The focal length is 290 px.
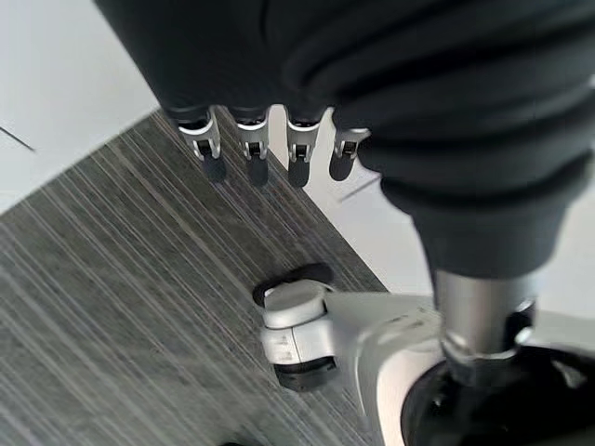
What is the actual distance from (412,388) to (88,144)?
0.73 meters

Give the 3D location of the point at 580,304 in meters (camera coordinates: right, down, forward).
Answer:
(0.320, 0.075, 0.336)

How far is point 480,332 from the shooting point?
7.7 centimetres

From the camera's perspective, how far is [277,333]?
29.5 centimetres

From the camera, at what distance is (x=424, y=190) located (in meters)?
0.06

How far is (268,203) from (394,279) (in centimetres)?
34.4

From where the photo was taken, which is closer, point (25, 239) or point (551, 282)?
point (551, 282)

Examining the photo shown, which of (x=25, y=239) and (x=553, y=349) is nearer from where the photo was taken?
(x=553, y=349)

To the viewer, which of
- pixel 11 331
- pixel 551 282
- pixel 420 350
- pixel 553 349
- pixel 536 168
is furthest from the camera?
pixel 11 331

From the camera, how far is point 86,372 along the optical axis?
0.57 metres

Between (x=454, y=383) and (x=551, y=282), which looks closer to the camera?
(x=454, y=383)

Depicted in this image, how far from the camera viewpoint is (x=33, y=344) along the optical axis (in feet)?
1.82

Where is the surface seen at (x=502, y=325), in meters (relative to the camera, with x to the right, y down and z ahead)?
(0.051, 0.022, 0.075)

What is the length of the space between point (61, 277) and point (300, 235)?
494 mm

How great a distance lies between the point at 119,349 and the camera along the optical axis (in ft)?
1.94

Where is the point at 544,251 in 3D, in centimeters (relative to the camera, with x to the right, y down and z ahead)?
(5.1, 0.2, 6.1)

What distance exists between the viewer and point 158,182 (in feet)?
2.06

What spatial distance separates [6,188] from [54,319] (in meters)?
0.27

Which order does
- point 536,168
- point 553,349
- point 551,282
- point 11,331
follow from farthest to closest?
point 11,331 → point 551,282 → point 553,349 → point 536,168

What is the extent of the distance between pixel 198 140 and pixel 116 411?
2.218ft

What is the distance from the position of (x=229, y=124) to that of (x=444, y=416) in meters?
0.70

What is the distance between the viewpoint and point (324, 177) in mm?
595

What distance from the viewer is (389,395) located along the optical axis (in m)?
0.13
